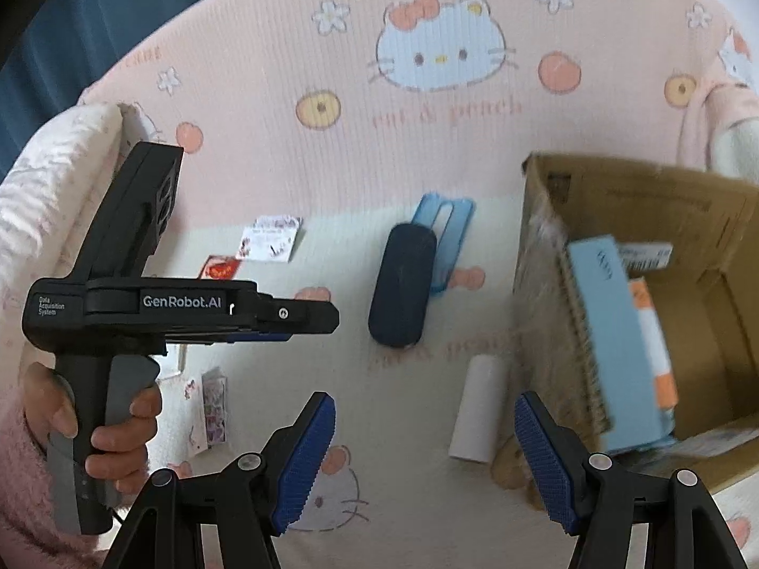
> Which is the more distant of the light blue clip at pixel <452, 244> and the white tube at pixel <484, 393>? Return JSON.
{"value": "light blue clip"}
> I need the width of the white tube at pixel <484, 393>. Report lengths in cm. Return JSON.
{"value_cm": 3.8}
